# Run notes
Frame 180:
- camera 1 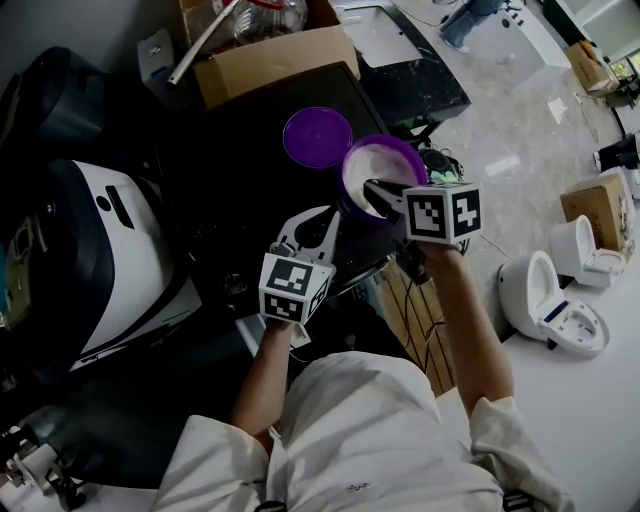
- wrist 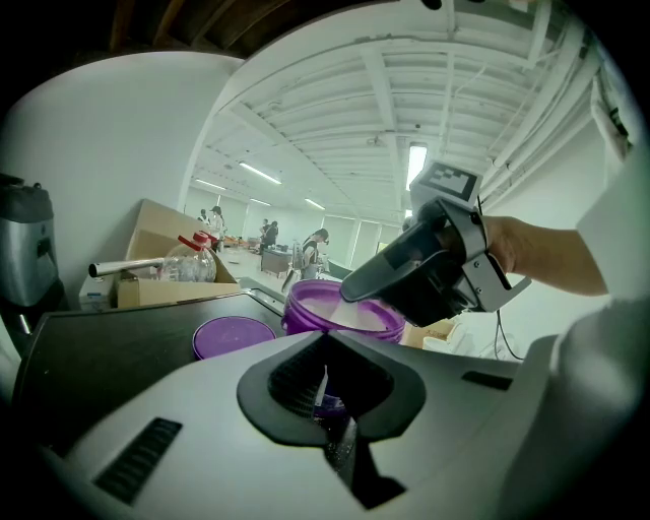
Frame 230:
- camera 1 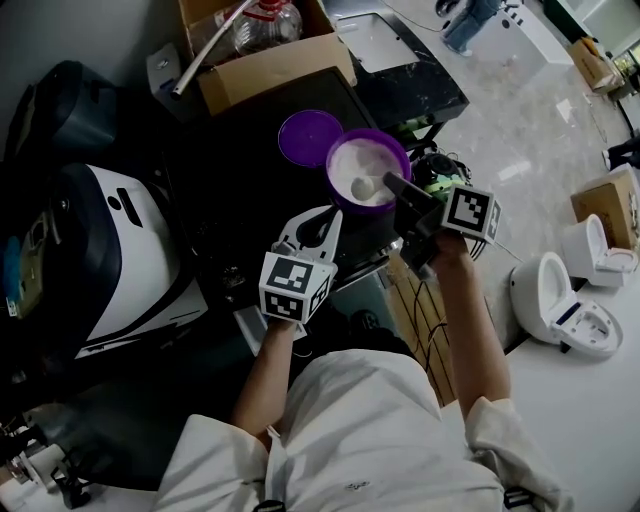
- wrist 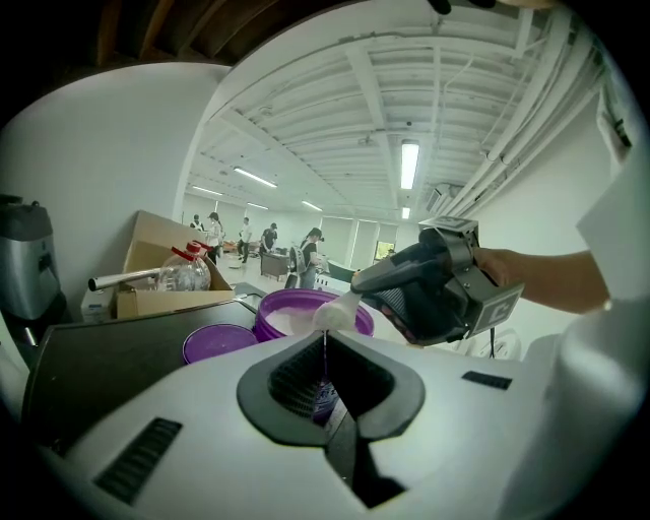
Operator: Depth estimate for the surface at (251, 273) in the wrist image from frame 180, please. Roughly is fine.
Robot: Around 168 inches.
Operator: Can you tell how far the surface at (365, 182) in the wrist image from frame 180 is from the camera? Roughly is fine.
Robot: 128 inches or so.
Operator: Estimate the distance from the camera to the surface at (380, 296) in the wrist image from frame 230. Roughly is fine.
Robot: The camera is 7 inches from the surface at (380, 296) in the wrist image from frame 230.
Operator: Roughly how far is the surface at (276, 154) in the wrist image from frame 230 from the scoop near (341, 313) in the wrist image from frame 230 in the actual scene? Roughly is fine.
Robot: I get 121 inches.
